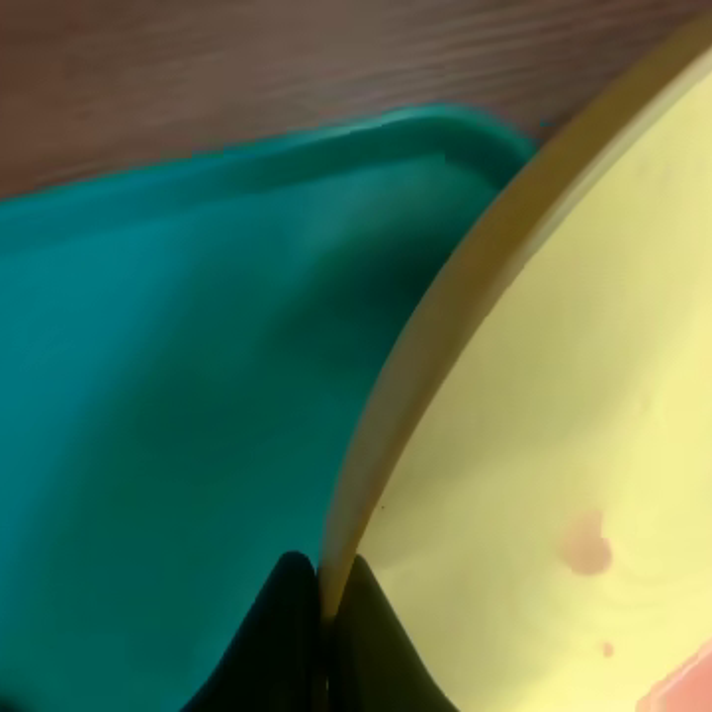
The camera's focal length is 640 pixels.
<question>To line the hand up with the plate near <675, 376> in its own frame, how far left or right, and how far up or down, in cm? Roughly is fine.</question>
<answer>right: 5 centimeters / up: 3 centimeters</answer>
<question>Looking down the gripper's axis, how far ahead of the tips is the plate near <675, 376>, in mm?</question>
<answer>14 millimeters</answer>
